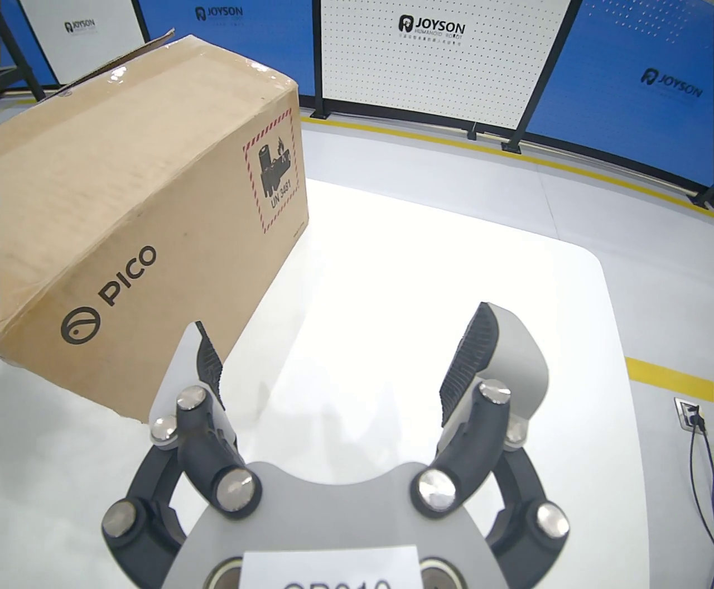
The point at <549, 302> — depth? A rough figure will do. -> About 32 centimetres.
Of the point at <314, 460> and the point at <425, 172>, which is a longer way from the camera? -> The more distant is the point at <425, 172>.
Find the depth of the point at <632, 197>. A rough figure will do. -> I'd say 167 centimetres.
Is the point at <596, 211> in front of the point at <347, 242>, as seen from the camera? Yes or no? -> no
